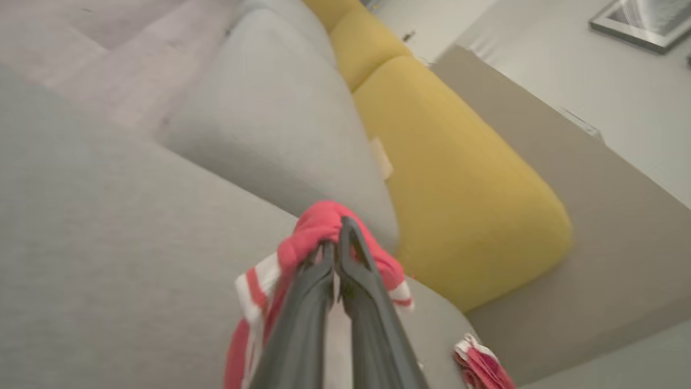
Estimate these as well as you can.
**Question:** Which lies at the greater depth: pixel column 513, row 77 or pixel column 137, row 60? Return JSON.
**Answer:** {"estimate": "pixel column 513, row 77"}

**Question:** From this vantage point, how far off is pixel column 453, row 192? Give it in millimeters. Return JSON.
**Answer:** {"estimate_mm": 785}

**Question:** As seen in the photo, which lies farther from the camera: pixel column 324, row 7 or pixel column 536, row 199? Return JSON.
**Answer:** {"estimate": "pixel column 324, row 7"}

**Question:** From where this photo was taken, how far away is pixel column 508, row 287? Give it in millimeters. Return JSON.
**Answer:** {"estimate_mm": 817}

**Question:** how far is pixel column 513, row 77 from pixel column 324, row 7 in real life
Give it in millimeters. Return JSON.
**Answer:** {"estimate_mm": 1591}

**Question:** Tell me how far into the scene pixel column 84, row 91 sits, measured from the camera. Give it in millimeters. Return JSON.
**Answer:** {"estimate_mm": 726}

